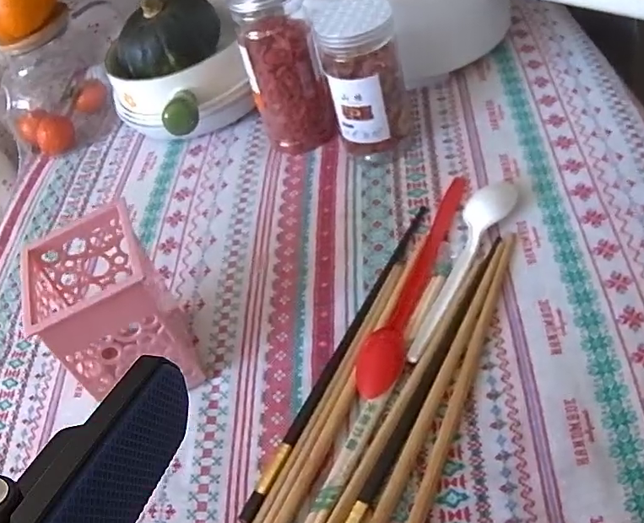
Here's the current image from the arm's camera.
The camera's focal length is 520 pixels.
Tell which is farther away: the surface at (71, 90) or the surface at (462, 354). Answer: That's the surface at (71, 90).
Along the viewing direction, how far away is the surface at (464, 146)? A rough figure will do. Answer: Its depth is about 0.47 m.
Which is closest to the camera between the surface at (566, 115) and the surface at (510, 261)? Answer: That's the surface at (510, 261).
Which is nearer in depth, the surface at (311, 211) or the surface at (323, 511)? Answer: Closer: the surface at (323, 511)
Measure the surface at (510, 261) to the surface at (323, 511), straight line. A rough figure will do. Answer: The distance is about 0.20 m.
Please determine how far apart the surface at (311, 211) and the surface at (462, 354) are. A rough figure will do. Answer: The distance is about 0.17 m.
